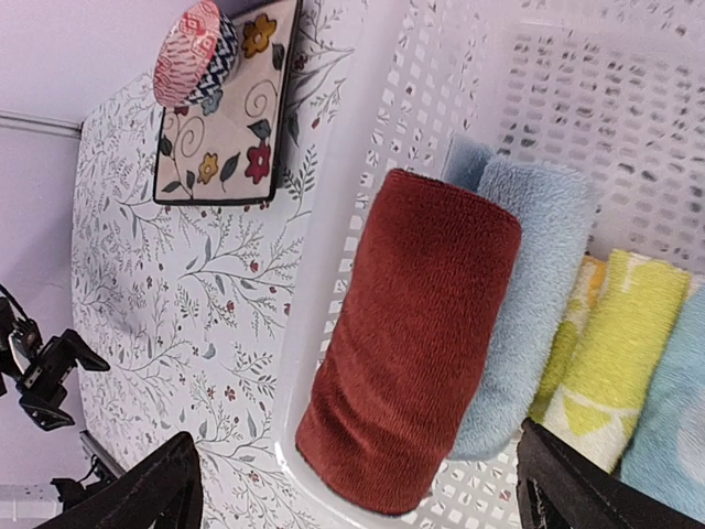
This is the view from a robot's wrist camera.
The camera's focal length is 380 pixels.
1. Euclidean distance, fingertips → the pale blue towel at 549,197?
5.1 inches
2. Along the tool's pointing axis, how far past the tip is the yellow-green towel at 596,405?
1.5 inches
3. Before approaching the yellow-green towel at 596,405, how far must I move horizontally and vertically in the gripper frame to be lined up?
4.4 inches to the right, 1.4 inches down
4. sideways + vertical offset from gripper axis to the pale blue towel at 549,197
3.3 inches to the right, 1.9 inches up
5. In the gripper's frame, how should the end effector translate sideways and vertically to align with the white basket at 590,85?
5.9 inches to the right, 4.3 inches up
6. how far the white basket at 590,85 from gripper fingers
9.5 inches
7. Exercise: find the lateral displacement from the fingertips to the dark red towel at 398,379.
0.6 inches to the right
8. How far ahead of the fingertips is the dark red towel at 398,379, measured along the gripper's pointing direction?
1.6 inches
